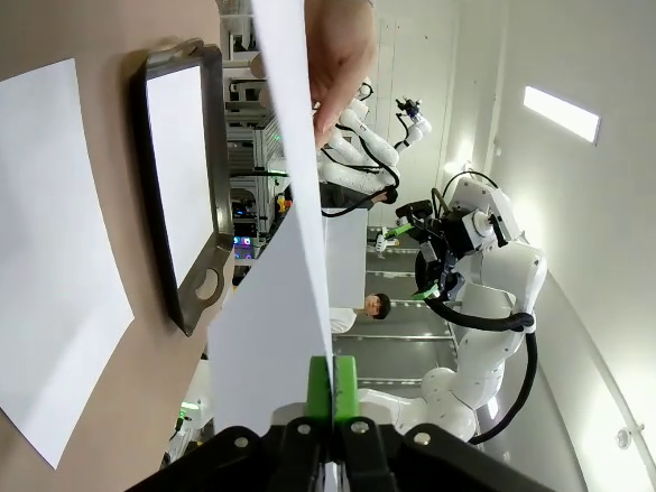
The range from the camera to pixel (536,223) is 2.88 metres.
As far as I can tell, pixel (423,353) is 4.42 metres from the camera.
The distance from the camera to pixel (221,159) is 0.69 metres.
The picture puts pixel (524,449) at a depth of 2.72 metres.
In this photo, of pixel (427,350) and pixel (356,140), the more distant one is pixel (427,350).
